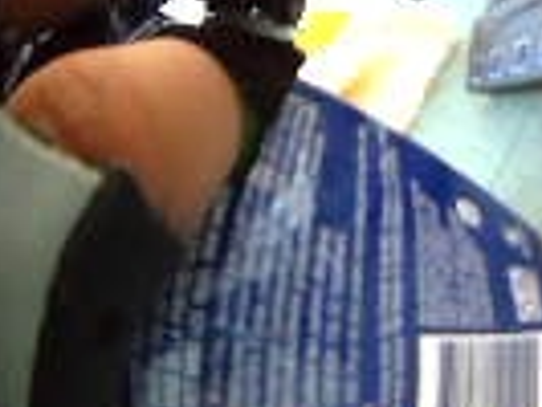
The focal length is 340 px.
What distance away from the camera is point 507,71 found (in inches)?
3.83

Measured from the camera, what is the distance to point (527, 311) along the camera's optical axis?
0.070 meters

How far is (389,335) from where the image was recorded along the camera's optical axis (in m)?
0.061

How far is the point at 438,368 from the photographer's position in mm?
60

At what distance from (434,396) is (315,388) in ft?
0.083

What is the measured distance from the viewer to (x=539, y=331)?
2.65 inches

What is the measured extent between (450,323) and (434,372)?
12 millimetres

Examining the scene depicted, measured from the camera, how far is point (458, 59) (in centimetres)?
18.5

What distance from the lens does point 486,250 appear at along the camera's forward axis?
0.076m

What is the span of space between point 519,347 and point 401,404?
0.039 m

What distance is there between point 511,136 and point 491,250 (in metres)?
0.079

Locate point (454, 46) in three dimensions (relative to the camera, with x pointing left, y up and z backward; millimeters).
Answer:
(-119, 114, -194)

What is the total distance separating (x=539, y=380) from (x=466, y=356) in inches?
1.14

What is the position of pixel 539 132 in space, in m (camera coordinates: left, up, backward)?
(-0.109, 0.031, -0.104)

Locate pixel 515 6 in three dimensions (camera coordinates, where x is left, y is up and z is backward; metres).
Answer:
(-0.087, 0.082, -0.091)

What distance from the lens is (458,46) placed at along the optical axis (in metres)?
0.190

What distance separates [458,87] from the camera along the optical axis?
17.3cm

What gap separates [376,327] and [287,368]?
0.065 ft
